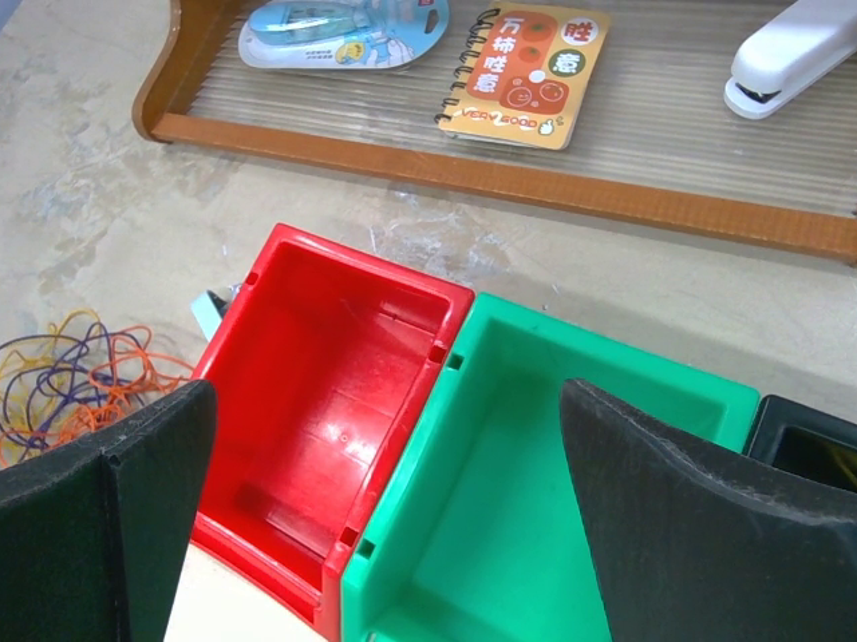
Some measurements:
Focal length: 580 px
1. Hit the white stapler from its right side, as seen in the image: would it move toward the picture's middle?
Yes
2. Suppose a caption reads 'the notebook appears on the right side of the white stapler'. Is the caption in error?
Yes
